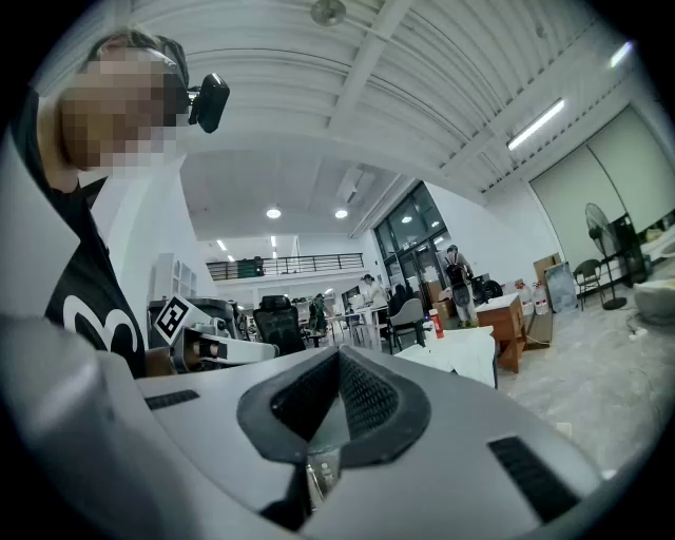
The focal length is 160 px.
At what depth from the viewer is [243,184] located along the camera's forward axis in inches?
184.62

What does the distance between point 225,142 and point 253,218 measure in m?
5.937

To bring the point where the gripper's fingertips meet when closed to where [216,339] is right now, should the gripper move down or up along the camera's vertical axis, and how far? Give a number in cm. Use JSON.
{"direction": "down", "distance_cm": 3.9}

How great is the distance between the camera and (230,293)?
18.477 ft

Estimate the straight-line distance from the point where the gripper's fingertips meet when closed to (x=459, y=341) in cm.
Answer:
113.6

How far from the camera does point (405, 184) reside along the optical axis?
5142mm

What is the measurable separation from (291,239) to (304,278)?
6.794 ft

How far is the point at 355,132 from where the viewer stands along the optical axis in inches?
58.20

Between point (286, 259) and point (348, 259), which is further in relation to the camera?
point (348, 259)

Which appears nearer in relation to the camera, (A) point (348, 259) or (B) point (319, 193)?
(B) point (319, 193)

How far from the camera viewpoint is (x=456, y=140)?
63.56 inches

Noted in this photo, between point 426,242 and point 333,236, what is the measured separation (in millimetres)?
4426

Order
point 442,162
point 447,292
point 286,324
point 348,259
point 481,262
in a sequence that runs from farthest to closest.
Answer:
1. point 348,259
2. point 447,292
3. point 481,262
4. point 442,162
5. point 286,324

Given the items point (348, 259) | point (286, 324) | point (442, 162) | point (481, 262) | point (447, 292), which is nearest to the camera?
point (286, 324)

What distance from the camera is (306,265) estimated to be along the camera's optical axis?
23.482ft

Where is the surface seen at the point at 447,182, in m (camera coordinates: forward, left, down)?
(2.196, -1.843, -1.463)

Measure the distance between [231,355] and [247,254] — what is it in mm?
7674

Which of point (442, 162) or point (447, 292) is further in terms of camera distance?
point (447, 292)

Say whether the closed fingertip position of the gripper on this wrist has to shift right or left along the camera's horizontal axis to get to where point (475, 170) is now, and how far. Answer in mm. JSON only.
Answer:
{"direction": "right", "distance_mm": 2572}

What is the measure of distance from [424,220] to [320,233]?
4616mm

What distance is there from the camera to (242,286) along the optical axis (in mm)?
5763

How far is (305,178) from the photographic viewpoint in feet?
17.488

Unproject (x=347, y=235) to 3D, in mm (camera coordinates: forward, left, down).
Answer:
(8204, -434, -1744)

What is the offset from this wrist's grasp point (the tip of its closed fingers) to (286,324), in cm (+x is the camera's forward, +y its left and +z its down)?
(158.5, 59.1, 57.4)

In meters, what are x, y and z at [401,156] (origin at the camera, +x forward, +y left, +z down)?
(1.729, -0.803, -1.457)

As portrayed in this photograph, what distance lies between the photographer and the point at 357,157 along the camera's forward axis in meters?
1.615

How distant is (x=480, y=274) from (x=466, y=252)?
2.303ft
